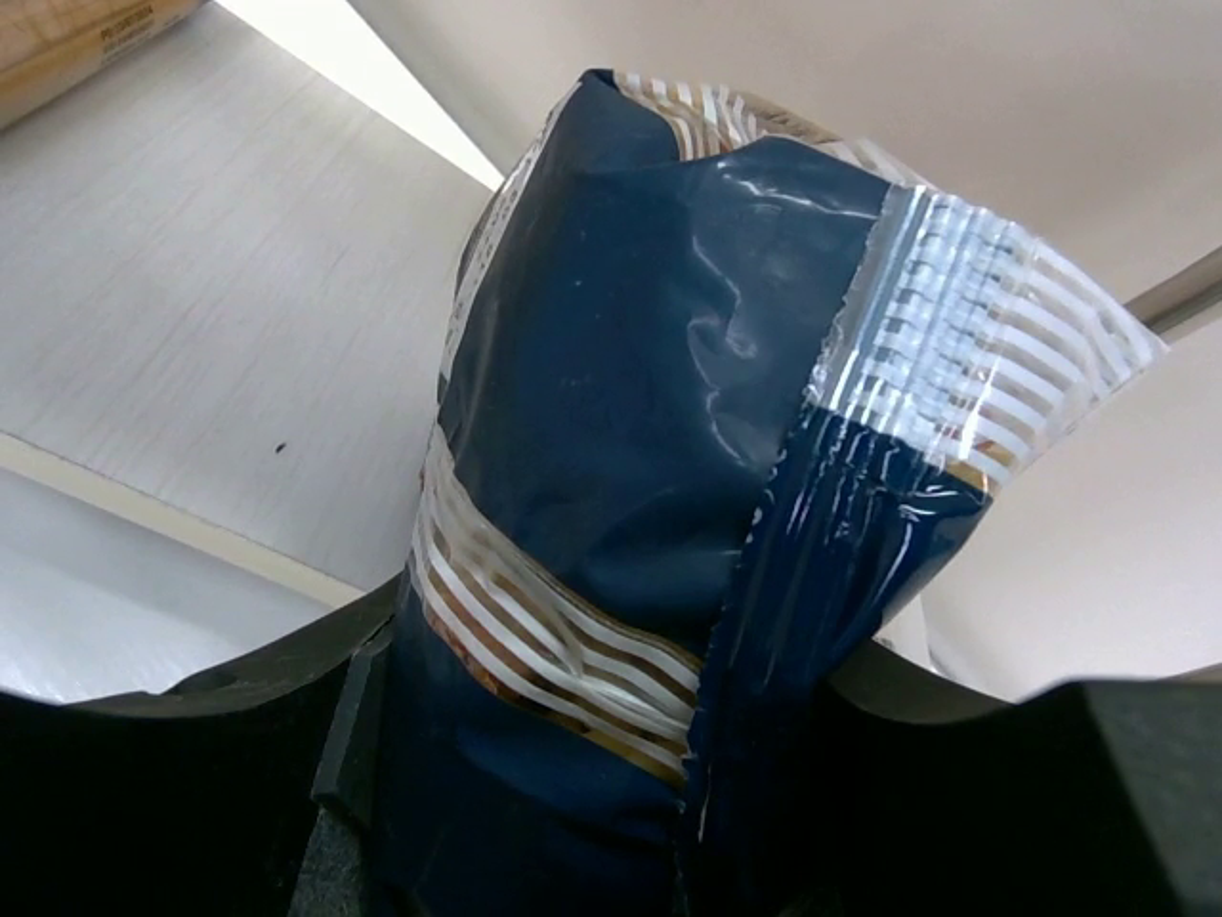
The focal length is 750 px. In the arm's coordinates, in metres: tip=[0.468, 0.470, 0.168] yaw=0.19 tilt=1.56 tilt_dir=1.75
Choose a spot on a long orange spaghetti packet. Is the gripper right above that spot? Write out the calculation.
Long orange spaghetti packet: pixel (58, 42)
Spot straight below the gripper: (437, 682)
Offset right in the image ≈ -0.148 m
Offset up in the image ≈ 0.135 m
Image right, in the arm's axes = (cos(yaw), sin(yaw)) = (cos(0.19), sin(0.19)) = (0.982, 0.189)
Image up, in the arm's axes = (-sin(yaw), cos(yaw)) = (-0.189, 0.982)
Move = offset right · image right + offset up · image up = -0.148 · (0.982, 0.189) + 0.135 · (-0.189, 0.982) = (-0.171, 0.105) m
Goal = tip + move = (0.468, 0.470) + (-0.171, 0.105) = (0.297, 0.575) m
Length of the move = √((-0.171)² + 0.105²) = 0.201 m
Lined up (within 0.02 m)? 0.201 ≥ 0.02, so no
